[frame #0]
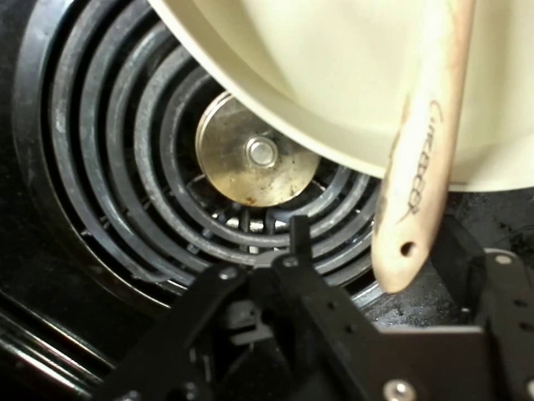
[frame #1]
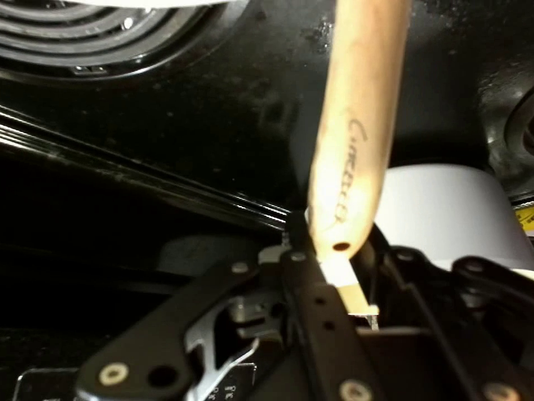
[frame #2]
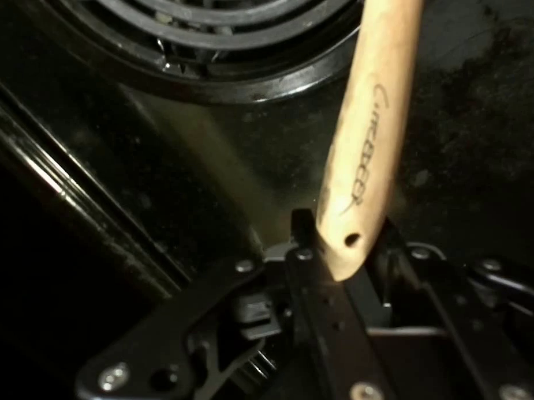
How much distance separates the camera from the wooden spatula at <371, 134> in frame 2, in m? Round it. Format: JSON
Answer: {"result_m": 0.13}
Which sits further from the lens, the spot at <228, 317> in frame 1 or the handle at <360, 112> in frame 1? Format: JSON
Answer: {"result": "handle at <360, 112> in frame 1"}
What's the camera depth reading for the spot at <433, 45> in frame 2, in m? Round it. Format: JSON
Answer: {"result_m": 0.22}
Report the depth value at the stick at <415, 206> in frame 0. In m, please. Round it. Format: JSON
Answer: {"result_m": 0.14}
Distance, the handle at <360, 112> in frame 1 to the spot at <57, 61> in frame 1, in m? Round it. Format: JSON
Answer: {"result_m": 0.20}
